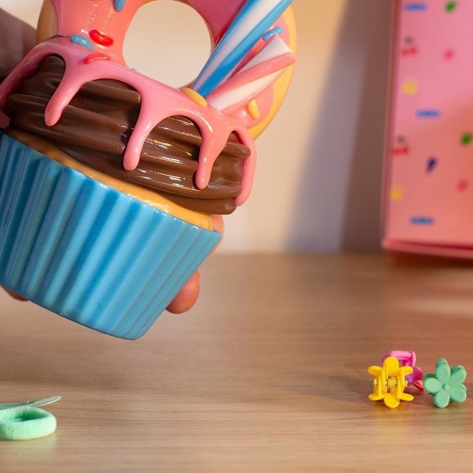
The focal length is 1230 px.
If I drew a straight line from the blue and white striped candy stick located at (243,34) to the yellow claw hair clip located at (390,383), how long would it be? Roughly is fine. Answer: 16 centimeters
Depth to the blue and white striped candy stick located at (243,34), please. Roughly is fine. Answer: 52 centimeters
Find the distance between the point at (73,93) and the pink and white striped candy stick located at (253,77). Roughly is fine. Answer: 8 centimeters
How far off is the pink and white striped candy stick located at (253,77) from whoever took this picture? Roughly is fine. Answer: 52 centimeters
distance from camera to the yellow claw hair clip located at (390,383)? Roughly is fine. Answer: 53 centimeters
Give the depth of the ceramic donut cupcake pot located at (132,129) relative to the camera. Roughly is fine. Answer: 49 centimeters
